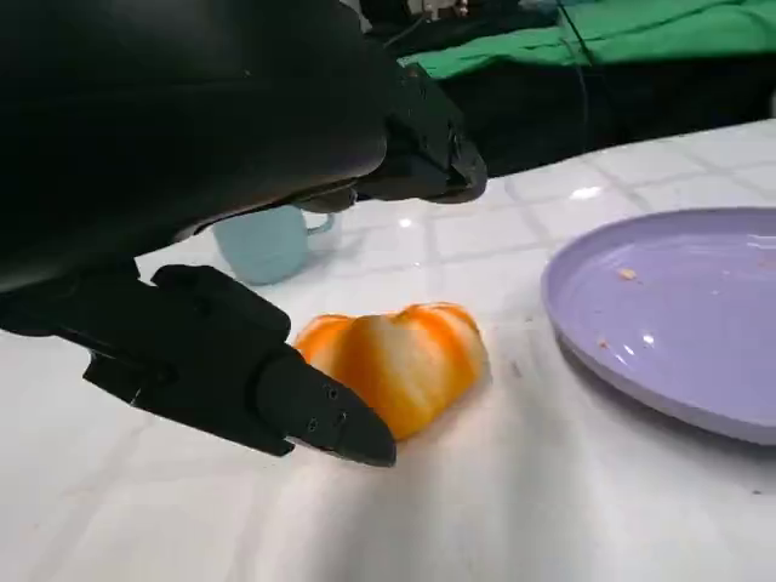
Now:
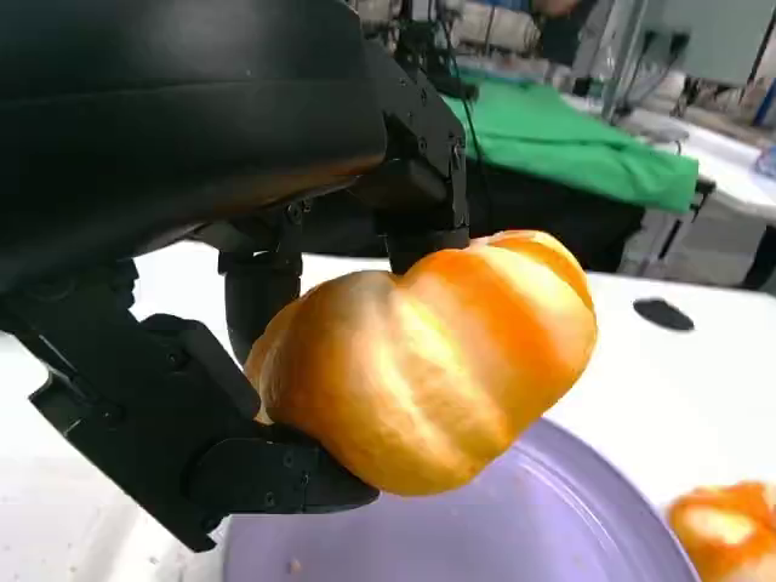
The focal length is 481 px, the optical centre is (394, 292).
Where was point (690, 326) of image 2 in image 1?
out of view
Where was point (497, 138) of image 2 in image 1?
[605, 38]
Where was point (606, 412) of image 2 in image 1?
out of view
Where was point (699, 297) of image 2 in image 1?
out of view
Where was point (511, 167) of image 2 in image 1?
[626, 61]
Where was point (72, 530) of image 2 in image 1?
hidden
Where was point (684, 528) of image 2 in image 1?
out of view
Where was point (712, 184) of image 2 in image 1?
out of view
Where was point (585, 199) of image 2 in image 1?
[713, 67]
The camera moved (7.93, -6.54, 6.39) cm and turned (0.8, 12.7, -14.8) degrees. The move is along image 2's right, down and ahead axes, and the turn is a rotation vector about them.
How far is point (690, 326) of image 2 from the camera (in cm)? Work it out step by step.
In image 1: out of view, so can't triangulate
Depth by eye: about 46.4 cm
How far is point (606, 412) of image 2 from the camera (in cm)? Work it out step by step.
In image 1: out of view, so can't triangulate
Depth by eye: about 33.1 cm
